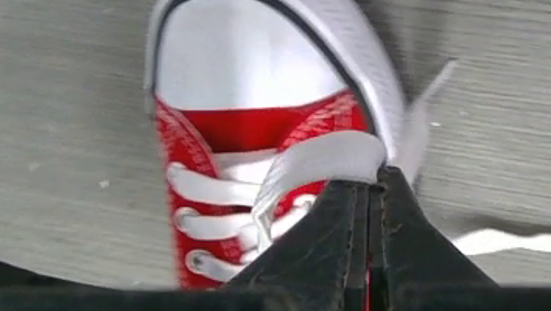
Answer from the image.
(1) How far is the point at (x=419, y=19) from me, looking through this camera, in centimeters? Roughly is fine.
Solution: 24 centimeters
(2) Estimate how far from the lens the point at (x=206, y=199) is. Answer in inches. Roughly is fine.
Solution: 9 inches
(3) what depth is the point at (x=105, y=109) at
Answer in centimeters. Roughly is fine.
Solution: 30 centimeters
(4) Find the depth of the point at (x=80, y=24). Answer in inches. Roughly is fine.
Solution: 11 inches
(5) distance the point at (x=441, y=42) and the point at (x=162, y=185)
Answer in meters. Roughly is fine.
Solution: 0.14 meters
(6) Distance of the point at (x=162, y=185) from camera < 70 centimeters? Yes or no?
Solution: Yes
